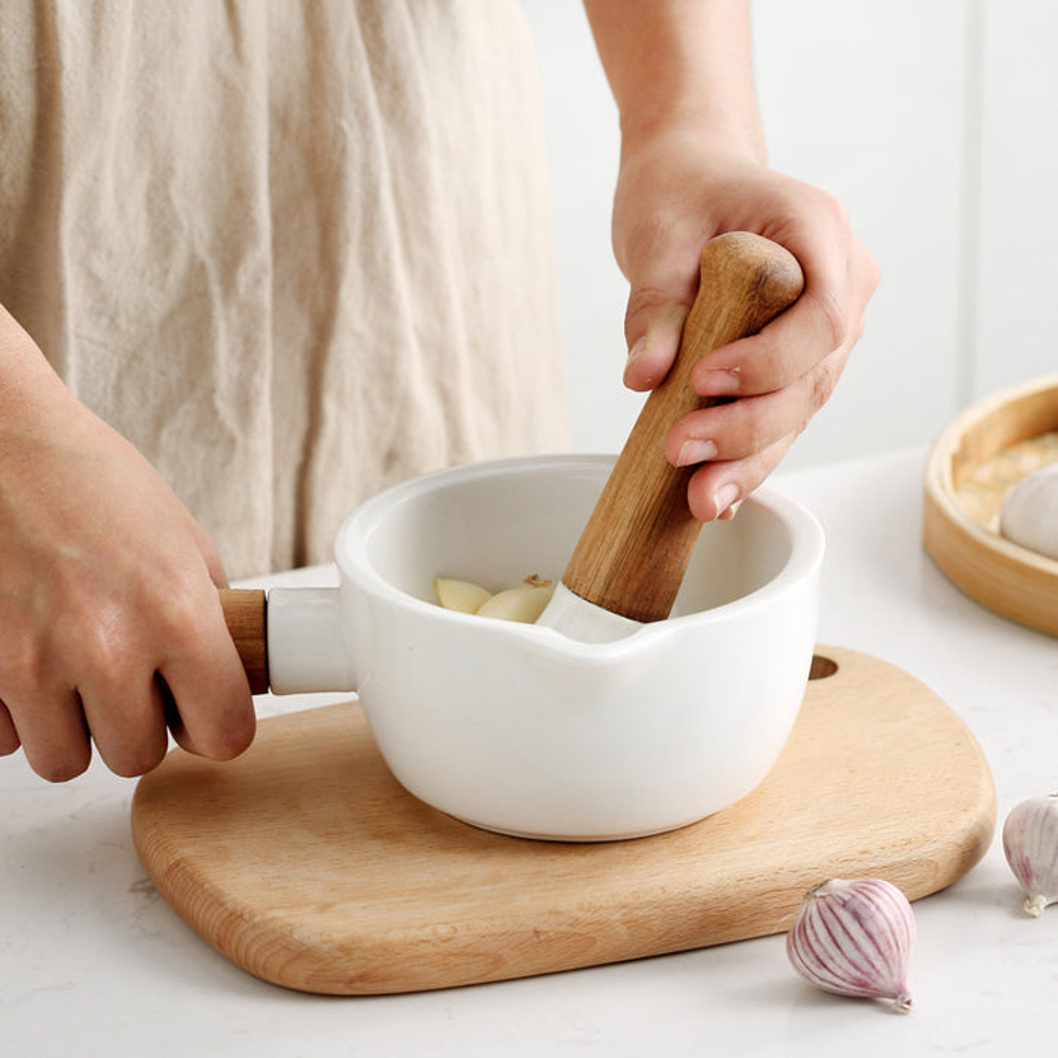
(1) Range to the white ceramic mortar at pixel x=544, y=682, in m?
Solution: 0.566 m
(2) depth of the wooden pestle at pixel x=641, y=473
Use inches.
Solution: 23.9 in
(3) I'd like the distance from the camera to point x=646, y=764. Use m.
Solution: 0.579 m
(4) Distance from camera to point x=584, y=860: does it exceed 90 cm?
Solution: no
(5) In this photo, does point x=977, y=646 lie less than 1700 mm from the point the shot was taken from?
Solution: yes
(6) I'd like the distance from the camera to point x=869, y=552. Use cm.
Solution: 82.9 cm
